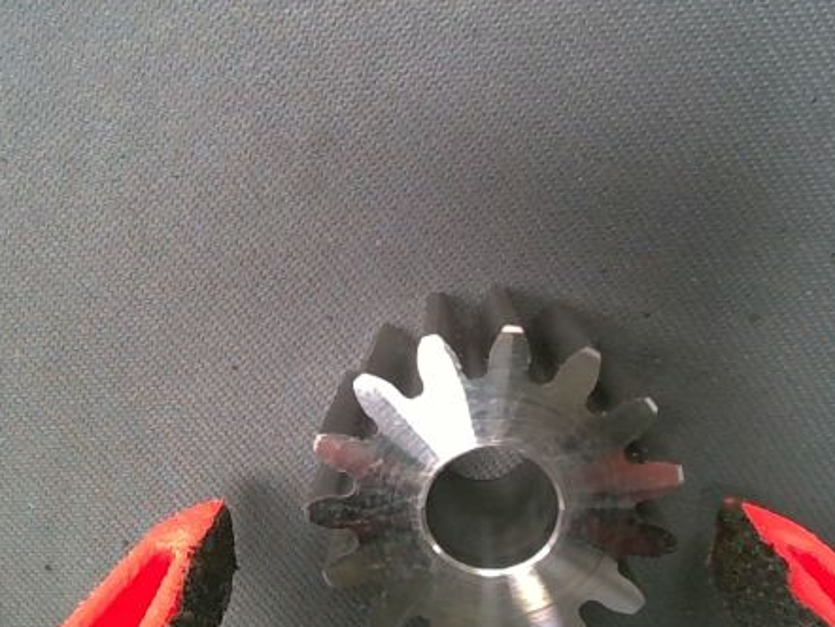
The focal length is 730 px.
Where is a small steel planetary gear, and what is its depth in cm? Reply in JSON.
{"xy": [484, 508], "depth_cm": 9.8}
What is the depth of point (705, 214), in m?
0.096
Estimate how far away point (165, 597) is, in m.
0.077
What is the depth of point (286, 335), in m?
0.103
